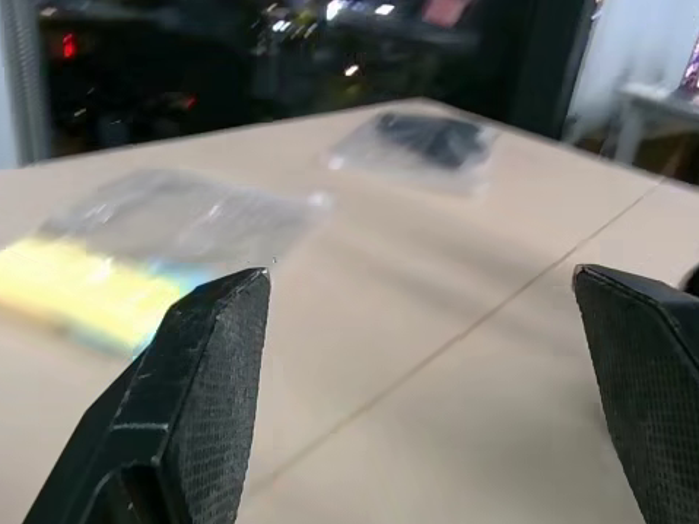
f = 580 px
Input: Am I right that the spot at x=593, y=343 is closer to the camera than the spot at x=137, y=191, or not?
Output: yep
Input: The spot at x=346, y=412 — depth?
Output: From where the picture was taken, the spot at x=346, y=412 is about 0.294 m away.
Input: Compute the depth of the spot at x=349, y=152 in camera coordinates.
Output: The spot at x=349, y=152 has a depth from the camera of 0.651 m.
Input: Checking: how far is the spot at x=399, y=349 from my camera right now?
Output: The distance from the camera to the spot at x=399, y=349 is 0.346 m.
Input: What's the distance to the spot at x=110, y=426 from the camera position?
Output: From where the picture was taken, the spot at x=110, y=426 is about 0.063 m away.
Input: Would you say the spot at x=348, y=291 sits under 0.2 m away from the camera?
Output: nope
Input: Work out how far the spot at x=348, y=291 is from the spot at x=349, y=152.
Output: A string stretched from the spot at x=348, y=291 to the spot at x=349, y=152 would measure 0.291 m.
